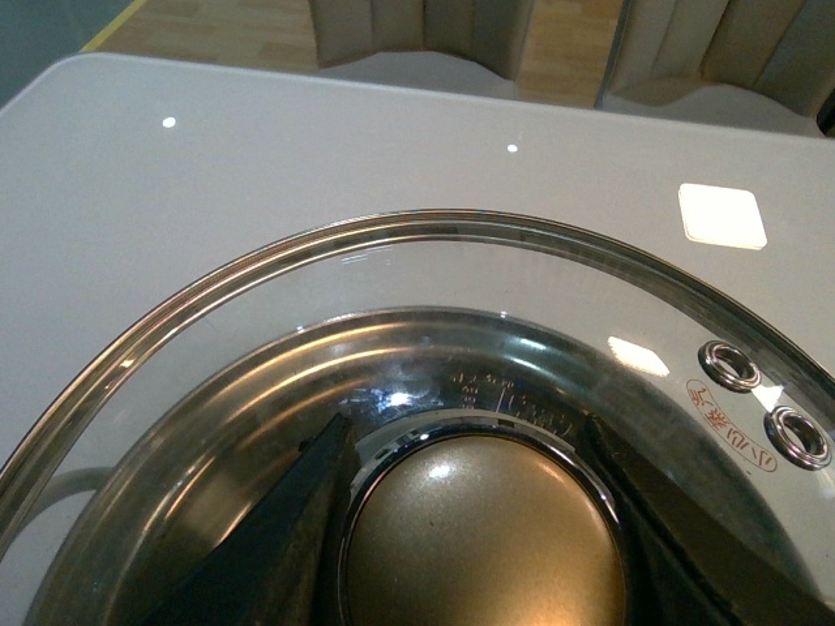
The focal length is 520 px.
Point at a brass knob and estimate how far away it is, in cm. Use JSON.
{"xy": [484, 535], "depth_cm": 7.8}
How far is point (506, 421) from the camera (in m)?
0.090
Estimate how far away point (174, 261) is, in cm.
42.0
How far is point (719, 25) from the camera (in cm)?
105.0
